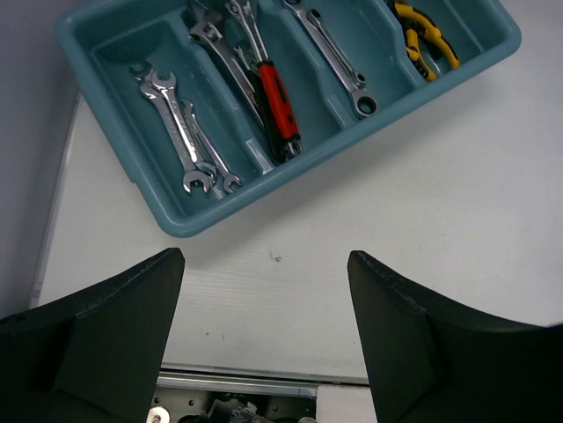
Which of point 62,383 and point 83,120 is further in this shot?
point 83,120

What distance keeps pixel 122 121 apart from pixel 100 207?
132 millimetres

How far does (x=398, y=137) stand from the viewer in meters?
0.492

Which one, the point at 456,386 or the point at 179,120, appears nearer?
the point at 456,386

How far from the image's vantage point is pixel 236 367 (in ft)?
1.379

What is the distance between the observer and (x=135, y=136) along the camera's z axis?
37.7 cm

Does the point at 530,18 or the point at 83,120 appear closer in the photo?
the point at 83,120

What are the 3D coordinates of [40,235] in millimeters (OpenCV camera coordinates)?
(-300, 24, 430)

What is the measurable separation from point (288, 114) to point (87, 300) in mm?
397

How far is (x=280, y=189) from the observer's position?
0.464m

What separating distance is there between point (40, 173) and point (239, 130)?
26.6 cm

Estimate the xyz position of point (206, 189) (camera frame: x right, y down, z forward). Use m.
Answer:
(-0.092, -0.035, 0.440)

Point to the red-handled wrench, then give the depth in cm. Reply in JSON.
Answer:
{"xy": [278, 106], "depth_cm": 43.7}

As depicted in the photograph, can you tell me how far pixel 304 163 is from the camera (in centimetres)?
37.6

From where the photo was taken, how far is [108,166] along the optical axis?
452mm

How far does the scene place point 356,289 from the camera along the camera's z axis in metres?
0.135

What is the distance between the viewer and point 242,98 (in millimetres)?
452

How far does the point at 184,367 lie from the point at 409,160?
40.5cm
